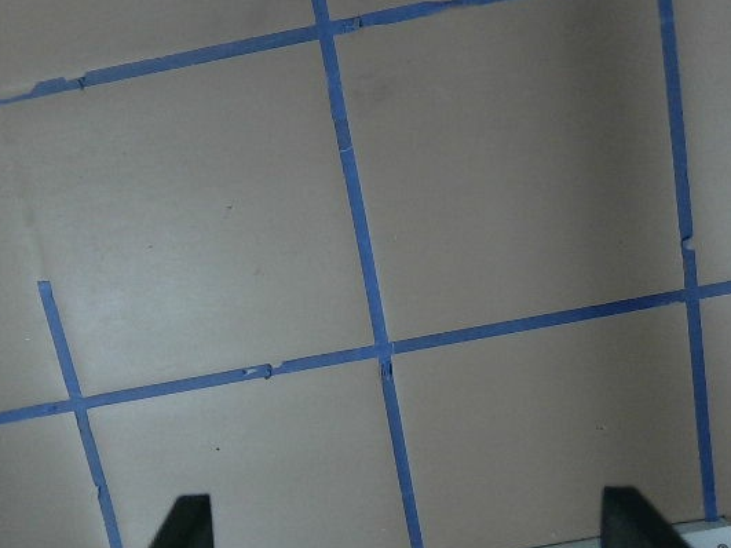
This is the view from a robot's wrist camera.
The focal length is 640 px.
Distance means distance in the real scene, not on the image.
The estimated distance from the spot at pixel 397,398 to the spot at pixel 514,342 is 10 centimetres.
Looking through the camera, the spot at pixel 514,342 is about 50 centimetres away.
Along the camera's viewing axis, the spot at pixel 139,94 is 46 centimetres out.
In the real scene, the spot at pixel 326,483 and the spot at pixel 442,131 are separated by 29 centimetres, point to point.
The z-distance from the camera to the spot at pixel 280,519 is 53 centimetres.
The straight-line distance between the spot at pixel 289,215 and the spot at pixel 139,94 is 14 centimetres.
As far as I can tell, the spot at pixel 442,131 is 47 centimetres from the camera.
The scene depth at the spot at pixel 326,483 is 52 centimetres.
